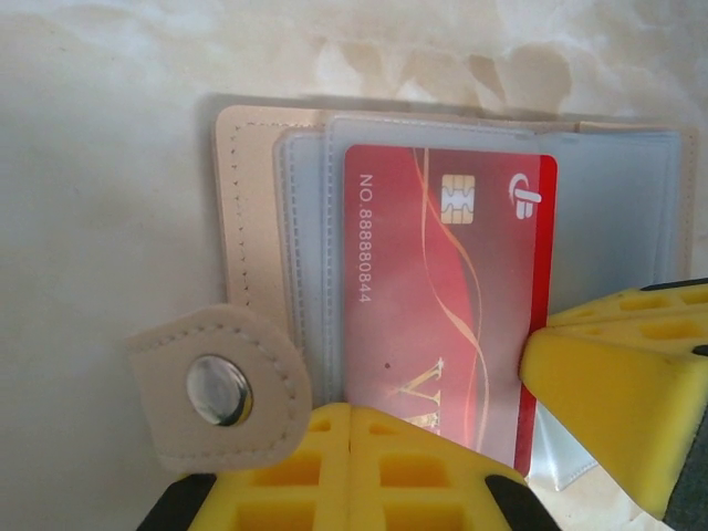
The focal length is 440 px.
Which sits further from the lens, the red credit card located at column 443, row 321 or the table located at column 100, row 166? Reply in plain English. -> In this photo, of the table located at column 100, row 166 and the red credit card located at column 443, row 321, the more distant one is the red credit card.
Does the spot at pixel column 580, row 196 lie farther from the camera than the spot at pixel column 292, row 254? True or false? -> True
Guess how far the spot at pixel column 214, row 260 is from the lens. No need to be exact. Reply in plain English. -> The distance between the lens and the spot at pixel column 214, row 260 is 9 cm.
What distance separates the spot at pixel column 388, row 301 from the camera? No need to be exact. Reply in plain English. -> The spot at pixel column 388, row 301 has a depth from the camera of 9 cm.
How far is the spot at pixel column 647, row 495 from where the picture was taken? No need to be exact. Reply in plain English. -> In camera coordinates, the spot at pixel column 647, row 495 has a depth of 9 cm.
